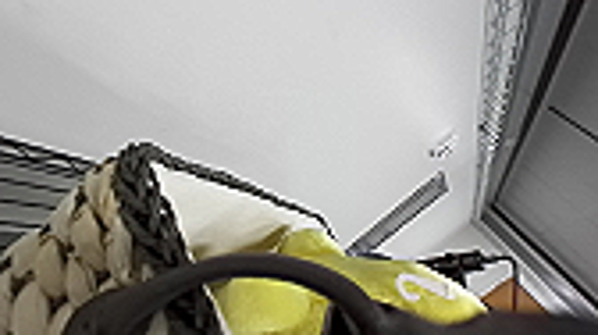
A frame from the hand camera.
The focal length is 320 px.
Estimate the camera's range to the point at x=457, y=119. The point at x=457, y=119 sits about 1.23 m away.
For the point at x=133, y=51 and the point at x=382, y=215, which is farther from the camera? The point at x=382, y=215 is farther.
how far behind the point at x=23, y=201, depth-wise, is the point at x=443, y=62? I'd say 0.35 m.
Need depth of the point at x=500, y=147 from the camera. 1.73 m, roughly.
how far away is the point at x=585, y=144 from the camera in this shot Roughly 1.64 m.
